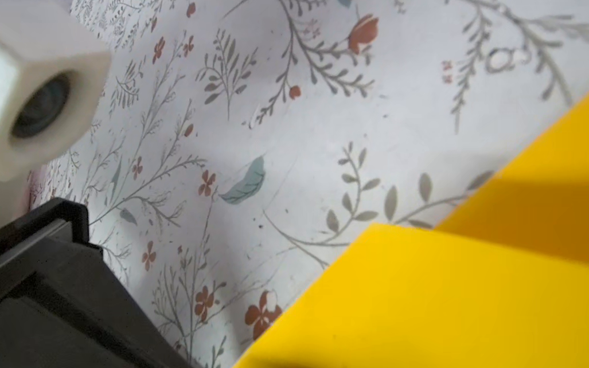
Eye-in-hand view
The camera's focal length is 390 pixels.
**Question:** So how far is the spot at (204,120) from the spot at (264,135), in mm?
**Answer:** 51

**Question:** For this image, determine the depth of the spot at (105,277). Give it in mm.
**Answer:** 121

**Question:** depth from camera for the spot at (428,137)
Give it in mm.
**Answer:** 104

**Question:** What's the z-distance of the spot at (264,135) from the camera, in mm?
**Answer:** 151

**Question:** Which of the spot at (327,324) and the spot at (191,173) is at the front, depth-wise?
**Answer:** spot at (327,324)

**Question:** Say whether the spot at (188,137) is located less than 120 mm from the camera that shot this.
**Answer:** no

**Question:** Checking: how far is the spot at (204,120) from my camera right now, in mm?
**Answer:** 188

